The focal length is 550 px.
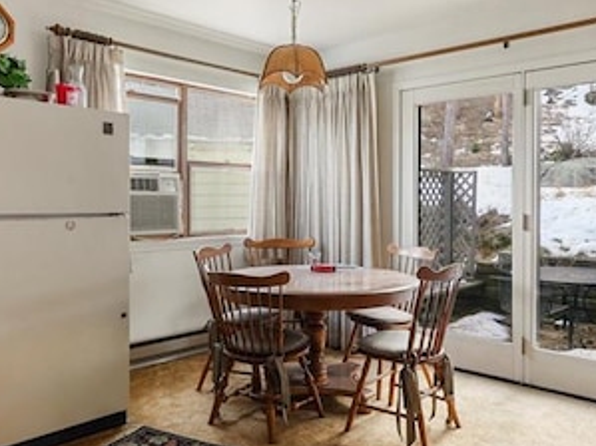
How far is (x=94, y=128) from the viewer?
2.72 m

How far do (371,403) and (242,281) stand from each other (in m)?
1.24

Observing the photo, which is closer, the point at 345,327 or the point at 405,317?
the point at 405,317

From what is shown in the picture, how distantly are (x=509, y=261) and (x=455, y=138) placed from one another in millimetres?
926

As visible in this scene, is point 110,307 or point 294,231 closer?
point 110,307

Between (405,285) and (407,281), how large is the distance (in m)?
0.15

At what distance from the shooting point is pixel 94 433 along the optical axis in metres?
2.78

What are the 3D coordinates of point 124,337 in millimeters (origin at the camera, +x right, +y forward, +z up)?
(-924, 2896, -608)

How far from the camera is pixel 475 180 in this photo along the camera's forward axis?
3.76m

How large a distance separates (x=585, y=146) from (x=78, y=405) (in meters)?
3.17

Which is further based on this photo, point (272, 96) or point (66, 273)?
point (272, 96)

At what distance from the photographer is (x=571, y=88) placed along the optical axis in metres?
3.33

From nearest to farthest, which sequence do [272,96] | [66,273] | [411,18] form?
[66,273], [411,18], [272,96]

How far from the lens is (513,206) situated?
3569mm

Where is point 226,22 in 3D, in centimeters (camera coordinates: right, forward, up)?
(-51, 385, 143)

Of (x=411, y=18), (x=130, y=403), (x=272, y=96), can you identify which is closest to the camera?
(x=130, y=403)

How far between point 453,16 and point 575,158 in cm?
125

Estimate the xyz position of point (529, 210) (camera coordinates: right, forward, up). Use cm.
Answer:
(146, 349, 8)

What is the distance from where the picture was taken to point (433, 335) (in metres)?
2.73

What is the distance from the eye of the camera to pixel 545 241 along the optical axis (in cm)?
346

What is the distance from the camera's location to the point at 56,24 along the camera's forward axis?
10.7 ft

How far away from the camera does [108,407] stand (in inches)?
111

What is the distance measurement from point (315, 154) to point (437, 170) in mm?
997
